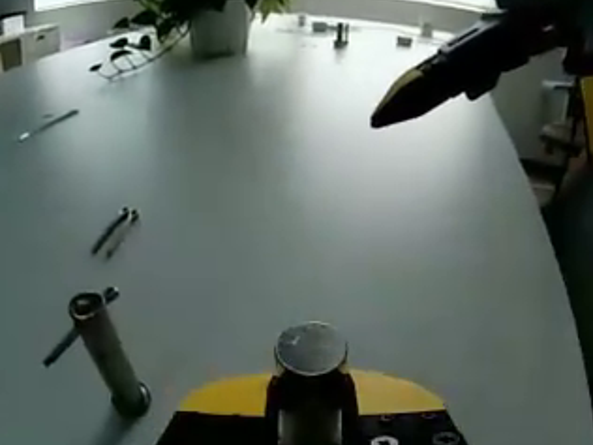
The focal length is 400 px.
Estimate how far from the lens the spot at pixel (312, 25) is. In cm, please. Round it. Just the number. 124
depth from camera for the spot at pixel (363, 237)
In cm, please. Round it. Just the number. 27
Hey, which is nearer the camera, the spot at pixel (325, 124) or the spot at pixel (560, 228)? spot at pixel (560, 228)
How far from the camera would you say the spot at pixel (562, 344) is (cm)? Round it. Just the number. 18
Camera-to-spot at pixel (12, 299) range (cm)? Round it. Just the number. 19
